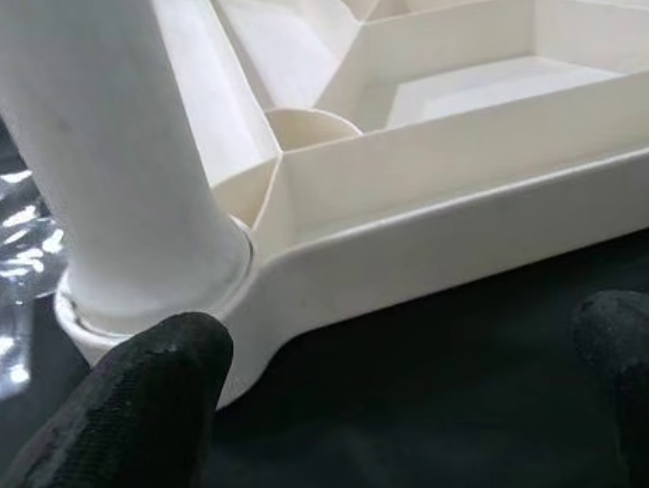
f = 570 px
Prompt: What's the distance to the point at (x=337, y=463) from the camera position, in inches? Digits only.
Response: 5.8

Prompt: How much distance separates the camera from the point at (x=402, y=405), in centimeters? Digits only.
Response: 15.8

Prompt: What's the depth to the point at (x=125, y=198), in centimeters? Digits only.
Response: 12.3

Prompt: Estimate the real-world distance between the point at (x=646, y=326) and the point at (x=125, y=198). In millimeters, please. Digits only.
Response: 101

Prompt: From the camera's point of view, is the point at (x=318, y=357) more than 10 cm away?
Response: yes

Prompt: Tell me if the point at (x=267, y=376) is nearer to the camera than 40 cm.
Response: yes

